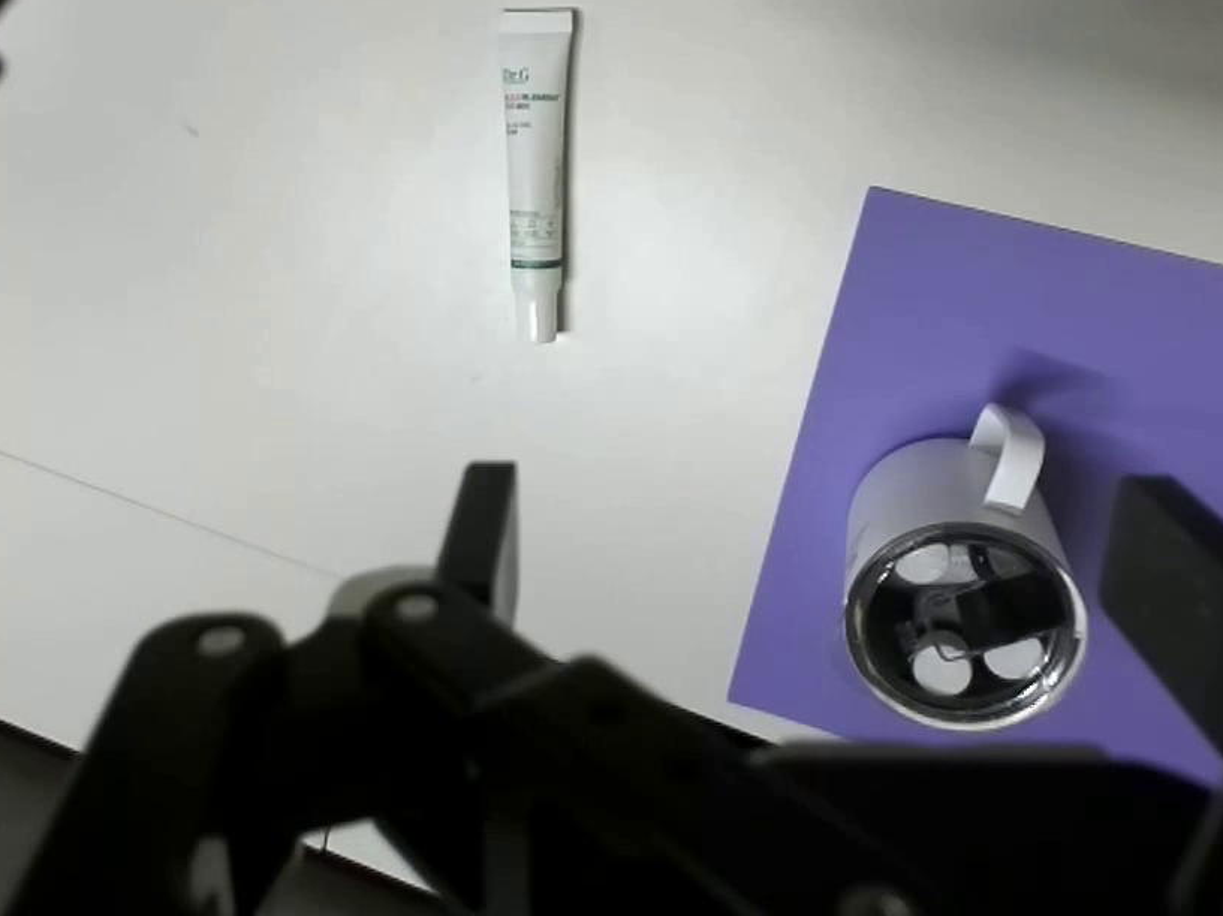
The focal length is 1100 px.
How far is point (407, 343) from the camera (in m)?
0.53
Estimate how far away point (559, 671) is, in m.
0.10
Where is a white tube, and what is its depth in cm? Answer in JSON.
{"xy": [536, 153], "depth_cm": 47.3}
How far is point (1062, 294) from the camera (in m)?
0.45
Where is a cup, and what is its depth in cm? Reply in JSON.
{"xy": [922, 487], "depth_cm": 42.7}
